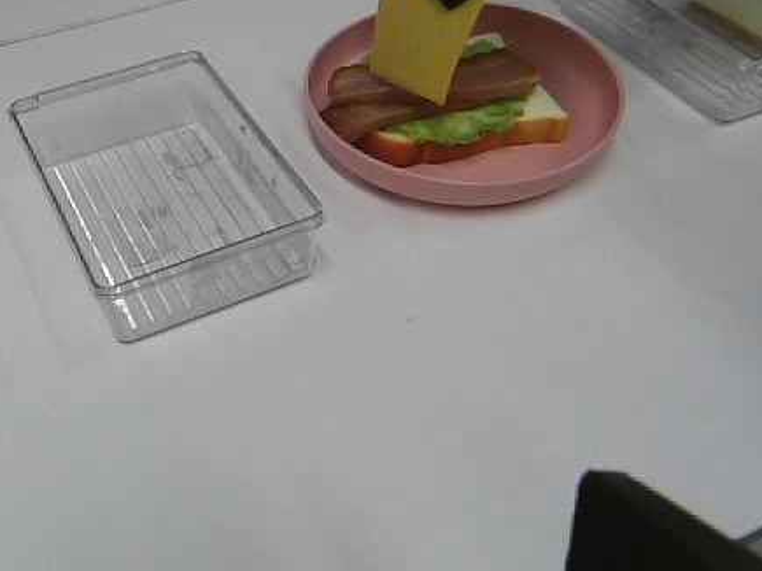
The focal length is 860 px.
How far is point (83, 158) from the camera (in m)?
0.592
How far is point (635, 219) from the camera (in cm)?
52.8
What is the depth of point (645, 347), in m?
0.461
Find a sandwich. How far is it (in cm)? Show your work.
Location: (498, 105)
Opposite edges: (326, 124), (542, 84)
Apparent span = sqrt((542 - 326)^2 + (124 - 84)^2) = 220 px
Actual span ≈ 14.5 cm
Distance = focal length * actual span / apparent span = 860 * 14.5 / 220 = 56.7 cm
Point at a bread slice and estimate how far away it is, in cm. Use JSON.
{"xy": [543, 123], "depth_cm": 56.2}
